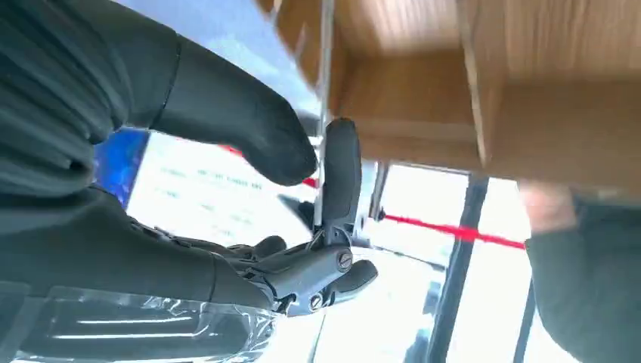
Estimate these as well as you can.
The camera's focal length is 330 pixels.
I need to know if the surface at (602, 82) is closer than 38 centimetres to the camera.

yes

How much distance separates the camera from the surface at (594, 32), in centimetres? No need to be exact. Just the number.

17

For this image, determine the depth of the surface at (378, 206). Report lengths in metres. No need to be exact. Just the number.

1.68

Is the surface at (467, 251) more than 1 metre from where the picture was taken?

yes

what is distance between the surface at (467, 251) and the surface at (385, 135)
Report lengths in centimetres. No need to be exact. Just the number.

339

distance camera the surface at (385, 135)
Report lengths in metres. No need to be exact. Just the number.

0.24

